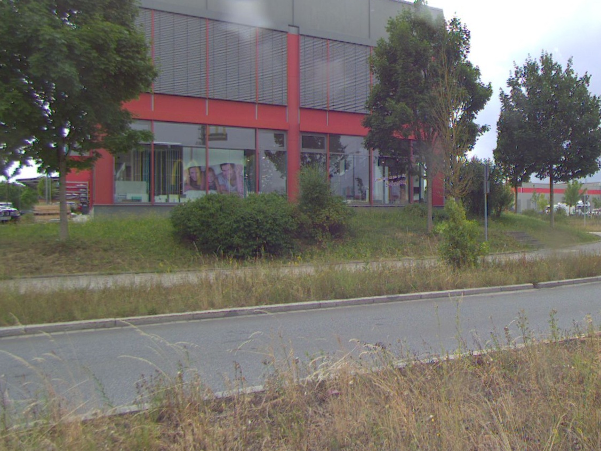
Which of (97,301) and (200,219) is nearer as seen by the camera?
(97,301)

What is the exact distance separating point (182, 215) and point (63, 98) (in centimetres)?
415

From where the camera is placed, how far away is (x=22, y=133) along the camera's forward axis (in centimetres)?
1420

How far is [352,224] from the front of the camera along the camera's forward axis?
798 inches

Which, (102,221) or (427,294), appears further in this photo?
(102,221)

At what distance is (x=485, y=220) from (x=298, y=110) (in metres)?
10.3

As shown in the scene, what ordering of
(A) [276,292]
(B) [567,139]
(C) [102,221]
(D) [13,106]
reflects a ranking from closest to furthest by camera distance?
(A) [276,292], (D) [13,106], (C) [102,221], (B) [567,139]

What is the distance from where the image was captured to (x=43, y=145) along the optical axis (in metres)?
15.2

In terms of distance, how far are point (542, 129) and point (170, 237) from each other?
1596 cm

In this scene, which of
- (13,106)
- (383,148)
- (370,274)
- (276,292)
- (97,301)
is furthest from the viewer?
(383,148)

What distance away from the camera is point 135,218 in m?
19.4

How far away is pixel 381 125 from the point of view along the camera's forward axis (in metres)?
20.1

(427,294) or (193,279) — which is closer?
(427,294)

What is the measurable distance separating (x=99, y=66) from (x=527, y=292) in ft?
39.1

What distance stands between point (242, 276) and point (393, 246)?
9.33 m

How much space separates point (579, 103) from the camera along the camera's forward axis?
21.9 m

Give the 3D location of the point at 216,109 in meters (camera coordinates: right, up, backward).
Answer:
(-3.65, 5.00, -24.12)

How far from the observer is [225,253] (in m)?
16.0

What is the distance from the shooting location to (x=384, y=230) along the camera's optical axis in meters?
20.0

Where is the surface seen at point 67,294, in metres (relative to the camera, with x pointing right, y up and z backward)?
(-3.50, -1.01, -8.70)

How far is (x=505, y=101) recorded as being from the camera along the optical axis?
23971mm

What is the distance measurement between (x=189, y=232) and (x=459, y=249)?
351 inches

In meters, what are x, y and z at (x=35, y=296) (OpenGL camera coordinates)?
(-3.89, -1.01, -8.57)
